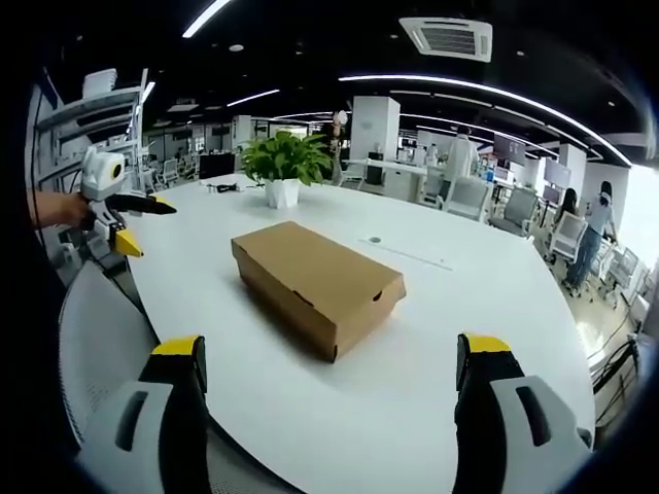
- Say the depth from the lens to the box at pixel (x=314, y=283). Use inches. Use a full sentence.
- The estimated depth of the box at pixel (x=314, y=283) from the camera is 11.9 in.
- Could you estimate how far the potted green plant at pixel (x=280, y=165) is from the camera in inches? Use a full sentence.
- The distance from the camera to the potted green plant at pixel (x=280, y=165) is 28.4 in.
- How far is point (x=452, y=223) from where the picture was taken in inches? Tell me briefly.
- Point (x=452, y=223) has a depth from the camera of 34.0 in.
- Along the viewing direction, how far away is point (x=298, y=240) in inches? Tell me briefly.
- Point (x=298, y=240) sits 16.6 in from the camera.
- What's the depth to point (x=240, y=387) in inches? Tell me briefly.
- Point (x=240, y=387) appears at a camera distance of 8.9 in.
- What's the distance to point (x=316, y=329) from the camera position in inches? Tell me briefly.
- Measured from the camera, point (x=316, y=329) is 10.7 in away.
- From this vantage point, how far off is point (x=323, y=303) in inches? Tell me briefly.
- Point (x=323, y=303) sits 10.4 in from the camera.
